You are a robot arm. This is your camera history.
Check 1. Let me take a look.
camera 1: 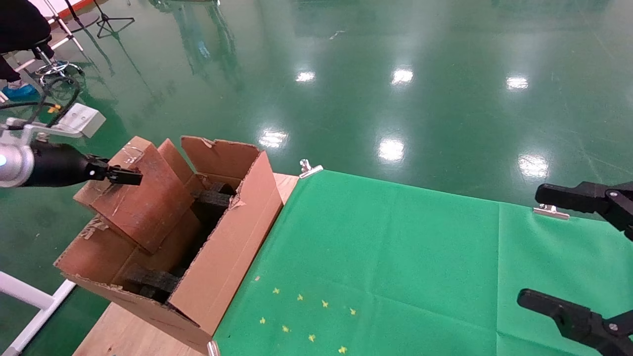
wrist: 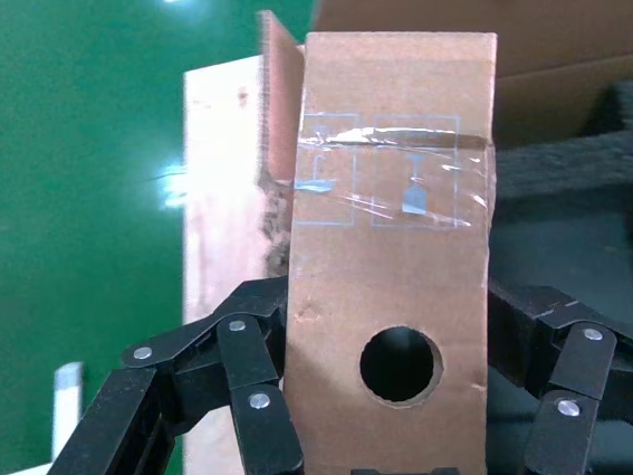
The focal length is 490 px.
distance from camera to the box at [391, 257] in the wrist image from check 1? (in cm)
12.9 cm
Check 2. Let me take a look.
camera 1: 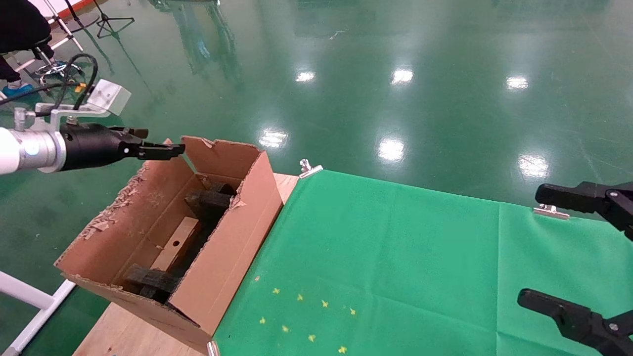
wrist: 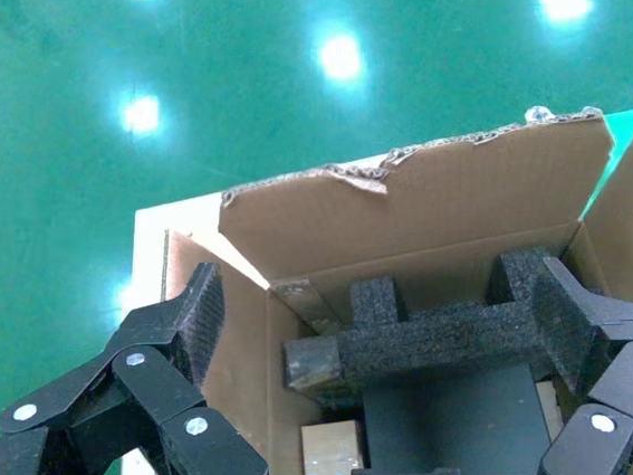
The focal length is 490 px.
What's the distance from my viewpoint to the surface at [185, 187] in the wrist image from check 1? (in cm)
48.4 cm
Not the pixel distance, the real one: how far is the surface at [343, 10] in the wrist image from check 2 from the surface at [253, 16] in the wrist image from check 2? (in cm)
11.0 cm
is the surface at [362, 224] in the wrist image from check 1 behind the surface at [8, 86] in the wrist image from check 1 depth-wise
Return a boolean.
false
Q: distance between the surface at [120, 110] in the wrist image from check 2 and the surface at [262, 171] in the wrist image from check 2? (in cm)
20.6 cm
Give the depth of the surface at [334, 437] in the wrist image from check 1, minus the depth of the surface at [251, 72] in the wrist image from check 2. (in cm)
-44.0 cm
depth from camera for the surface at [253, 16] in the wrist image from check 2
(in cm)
59.2 cm
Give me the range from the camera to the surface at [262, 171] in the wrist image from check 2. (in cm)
51.7 cm
